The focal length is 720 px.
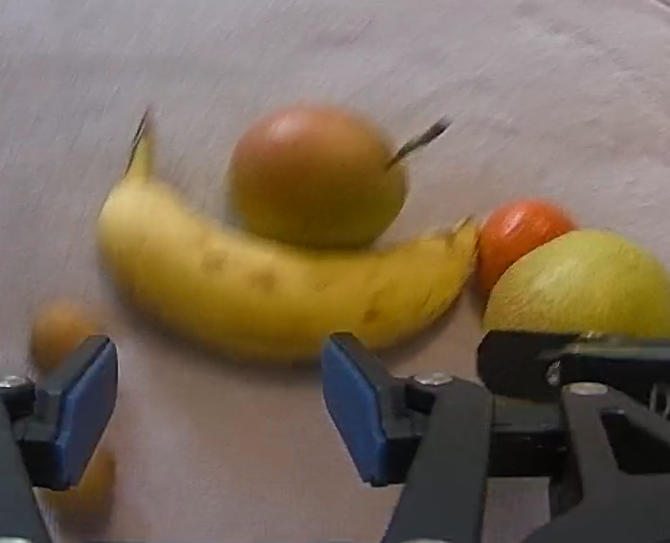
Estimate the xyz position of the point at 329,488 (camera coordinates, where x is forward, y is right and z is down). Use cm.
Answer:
(23.5, 0.0, 7.4)

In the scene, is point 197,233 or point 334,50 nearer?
point 197,233

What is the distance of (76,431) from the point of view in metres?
0.11

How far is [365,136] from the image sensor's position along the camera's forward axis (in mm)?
254

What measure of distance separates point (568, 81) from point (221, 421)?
286 mm

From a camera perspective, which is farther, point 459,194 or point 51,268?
point 459,194

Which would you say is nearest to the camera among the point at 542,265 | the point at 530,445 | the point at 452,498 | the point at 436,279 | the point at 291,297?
the point at 452,498

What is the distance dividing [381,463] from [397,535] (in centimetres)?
4.1

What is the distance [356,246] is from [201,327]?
6.5cm

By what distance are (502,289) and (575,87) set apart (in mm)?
233

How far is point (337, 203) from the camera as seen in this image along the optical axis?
249mm

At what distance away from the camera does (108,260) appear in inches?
9.61

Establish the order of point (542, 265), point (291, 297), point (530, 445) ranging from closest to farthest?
1. point (530, 445)
2. point (542, 265)
3. point (291, 297)

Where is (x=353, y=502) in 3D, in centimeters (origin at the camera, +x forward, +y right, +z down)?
(23.4, 0.8, 7.8)

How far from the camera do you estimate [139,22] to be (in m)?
0.33

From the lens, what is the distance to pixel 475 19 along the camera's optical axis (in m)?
0.41

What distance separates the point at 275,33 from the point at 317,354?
0.607 ft

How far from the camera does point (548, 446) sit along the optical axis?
99 mm

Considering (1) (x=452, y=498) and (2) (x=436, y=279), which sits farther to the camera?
(2) (x=436, y=279)

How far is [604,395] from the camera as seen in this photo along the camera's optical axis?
103 mm

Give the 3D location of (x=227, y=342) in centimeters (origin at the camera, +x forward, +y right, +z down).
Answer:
(24.0, -3.6, 2.4)

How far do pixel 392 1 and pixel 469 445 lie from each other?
1.157 feet

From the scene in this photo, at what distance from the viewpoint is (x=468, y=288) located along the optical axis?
0.965 ft
